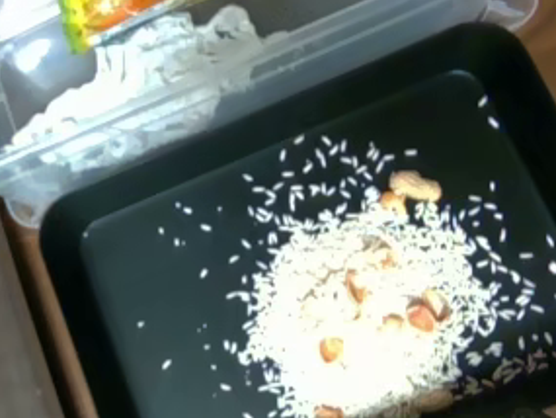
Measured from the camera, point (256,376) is 34.9 cm away.
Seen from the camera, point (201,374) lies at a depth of 35.0 cm.
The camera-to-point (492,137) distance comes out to 37.4 cm.
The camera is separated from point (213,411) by 34.6 cm.
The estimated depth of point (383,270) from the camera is 35.8 cm.
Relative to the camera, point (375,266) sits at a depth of 35.9 cm.
